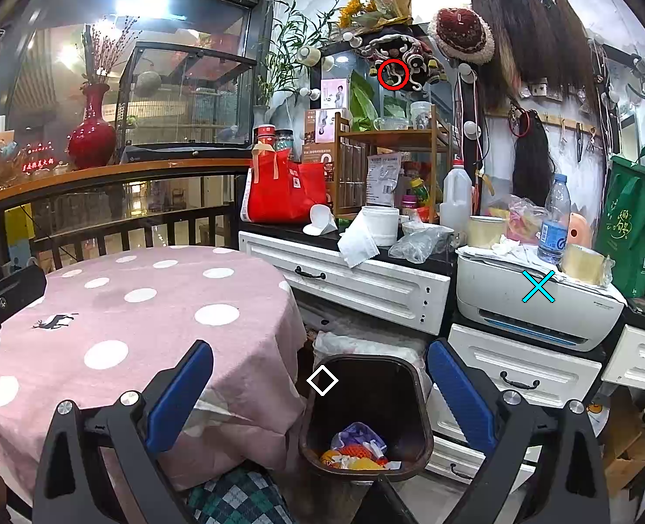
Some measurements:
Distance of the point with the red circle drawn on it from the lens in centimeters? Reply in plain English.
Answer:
Roughly 78.7 centimetres from the viewpoint.
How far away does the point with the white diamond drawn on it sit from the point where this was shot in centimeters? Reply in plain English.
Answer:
About 50.9 centimetres from the camera.
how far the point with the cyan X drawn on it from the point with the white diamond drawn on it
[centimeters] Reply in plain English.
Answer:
I'd say 47.2 centimetres.
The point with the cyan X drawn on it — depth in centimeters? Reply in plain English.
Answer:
38.6 centimetres, roughly.
